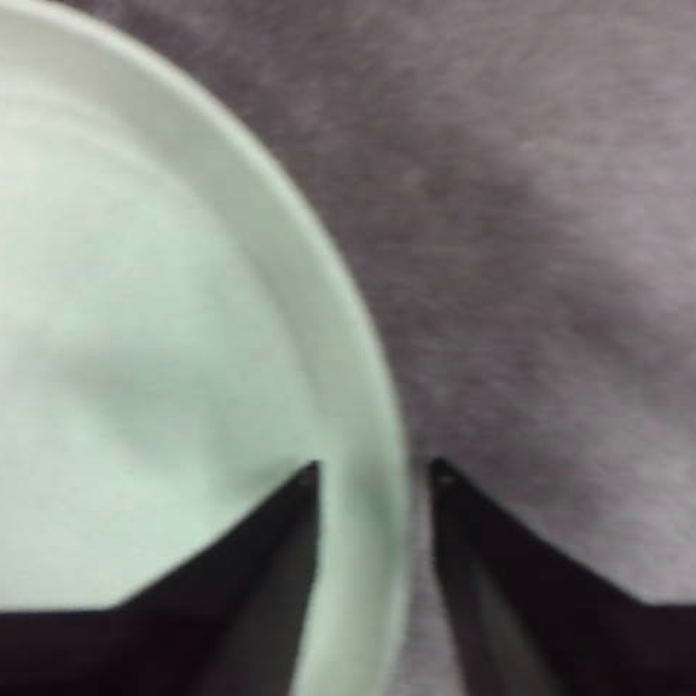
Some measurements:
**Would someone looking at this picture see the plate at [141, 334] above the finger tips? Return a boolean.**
true

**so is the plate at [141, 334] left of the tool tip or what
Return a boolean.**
true

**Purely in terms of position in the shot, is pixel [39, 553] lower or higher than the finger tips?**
lower

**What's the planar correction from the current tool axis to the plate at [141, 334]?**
left: 5.5 cm and up: 2.0 cm

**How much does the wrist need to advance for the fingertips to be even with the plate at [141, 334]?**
3.2 cm

